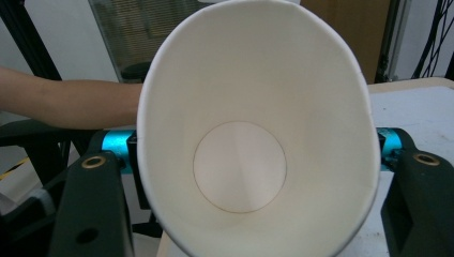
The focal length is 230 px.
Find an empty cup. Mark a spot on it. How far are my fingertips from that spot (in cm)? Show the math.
Where the fingertips would meet: pixel (244, 146), depth ≈ 11.2 cm
Empty cup: pixel (241, 165), depth ≈ 11.4 cm
Ahead = object depth − fingertip depth = 11.4 − 11.2 = 0.2 cm
Right of the fingertips ≈ -0.2 cm
Down from the fingertips ≈ 1.0 cm
Straight-line distance = √(ahead² + right² + down²) = √(0.2² + (-0.2)² + 1.0²) = 1.0 cm
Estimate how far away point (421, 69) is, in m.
1.07
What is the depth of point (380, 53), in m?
1.90
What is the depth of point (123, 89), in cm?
37.5
